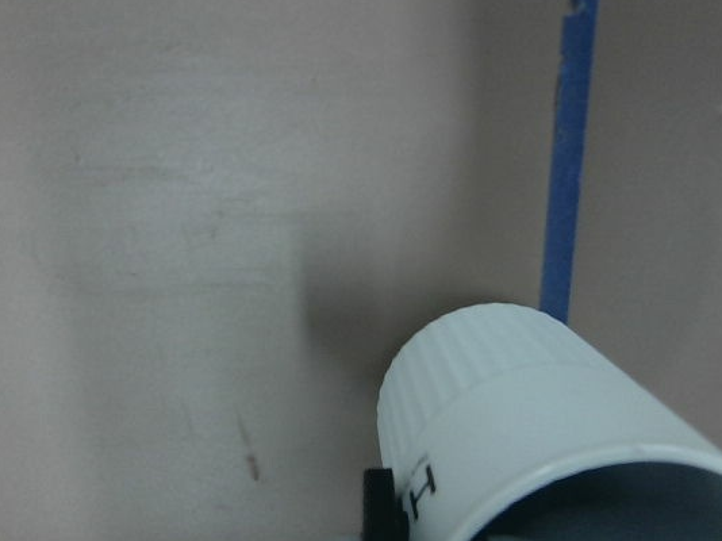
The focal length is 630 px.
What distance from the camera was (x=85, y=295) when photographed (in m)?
0.20

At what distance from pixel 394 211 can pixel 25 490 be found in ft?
0.53

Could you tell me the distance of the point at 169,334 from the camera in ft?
0.68

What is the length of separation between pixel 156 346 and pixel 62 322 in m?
0.03

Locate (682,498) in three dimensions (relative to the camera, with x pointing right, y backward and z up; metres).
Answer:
(0.080, -0.154, -0.057)

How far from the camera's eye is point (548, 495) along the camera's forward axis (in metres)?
0.19

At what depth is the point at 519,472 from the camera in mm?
109

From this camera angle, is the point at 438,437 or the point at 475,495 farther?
the point at 438,437

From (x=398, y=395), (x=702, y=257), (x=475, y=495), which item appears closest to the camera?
(x=475, y=495)

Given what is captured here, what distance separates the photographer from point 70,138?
0.622 ft

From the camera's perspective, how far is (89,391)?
0.690 ft

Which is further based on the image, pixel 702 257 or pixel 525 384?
pixel 702 257

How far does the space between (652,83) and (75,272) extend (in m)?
0.19

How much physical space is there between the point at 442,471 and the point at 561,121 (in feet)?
0.39

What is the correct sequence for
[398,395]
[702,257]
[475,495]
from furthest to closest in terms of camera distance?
[702,257]
[398,395]
[475,495]

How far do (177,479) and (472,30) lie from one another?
177mm

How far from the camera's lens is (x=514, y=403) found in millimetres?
129

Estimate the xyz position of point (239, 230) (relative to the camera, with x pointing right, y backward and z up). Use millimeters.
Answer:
(-38, -198, 13)

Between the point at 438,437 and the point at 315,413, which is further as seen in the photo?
the point at 315,413

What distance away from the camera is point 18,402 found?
0.21 metres

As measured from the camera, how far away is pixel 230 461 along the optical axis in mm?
218

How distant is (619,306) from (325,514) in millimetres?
126

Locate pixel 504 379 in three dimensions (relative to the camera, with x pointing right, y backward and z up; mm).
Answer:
(33, -141, -25)
